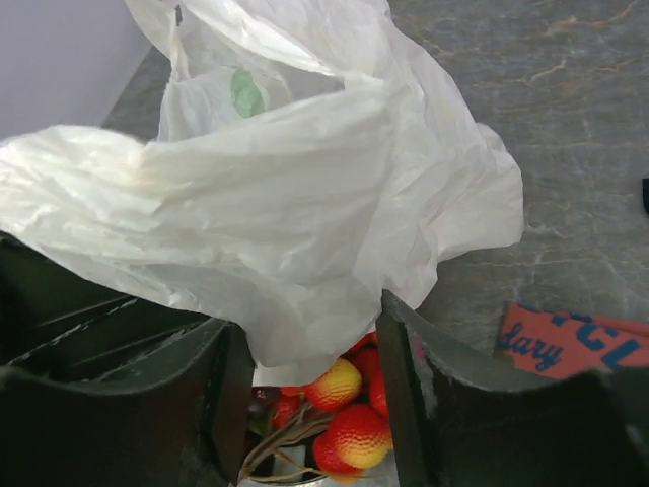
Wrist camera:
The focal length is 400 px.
Give an estimate of the distance between the spot at pixel (228, 189) and the spot at pixel (419, 404). (Unit: inches)
Answer:
The vector from the spot at pixel (228, 189) to the spot at pixel (419, 404) has a length of 2.7 inches.
Is the spot at pixel (615, 356) set back farther from the camera than the spot at pixel (88, 346)?
Answer:
Yes
How far does the spot at pixel (44, 419) lie from the point of view of this shot? (Unit: inches)
Answer:
The estimated depth of the spot at pixel (44, 419) from the camera is 1.5 inches.
How far does the spot at pixel (489, 37) lie from the point of view of this shot? (Unit: inches)
Answer:
The scene depth at the spot at pixel (489, 37) is 17.9 inches.
quick check: the spot at pixel (419, 404) or the spot at pixel (228, 189) closer to cam?
Answer:
Between the spot at pixel (419, 404) and the spot at pixel (228, 189), the one more in the foreground is the spot at pixel (419, 404).
Where along the depth axis is the spot at pixel (105, 157), counting from the camera? (Unit: inches)
Answer:
From the look of it, the spot at pixel (105, 157) is 3.9 inches from the camera.
How far do you reckon the spot at pixel (489, 37) is from the spot at pixel (88, 346)? (Unit: inches)
Answer:
Measured in 3D, the distance from the spot at pixel (489, 37) to the spot at pixel (88, 346) is 19.7 inches.
